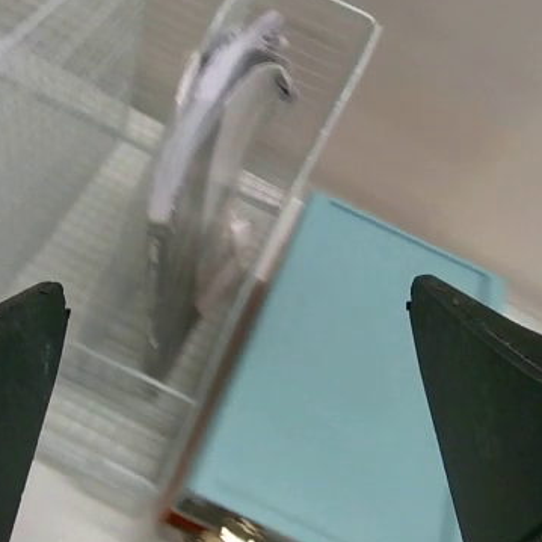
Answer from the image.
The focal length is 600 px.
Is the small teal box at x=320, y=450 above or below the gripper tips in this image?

The small teal box at x=320, y=450 appears below the gripper tips in the image.

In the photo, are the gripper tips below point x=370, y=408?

No.

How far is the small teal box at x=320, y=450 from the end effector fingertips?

The small teal box at x=320, y=450 is 23.1 centimeters away.

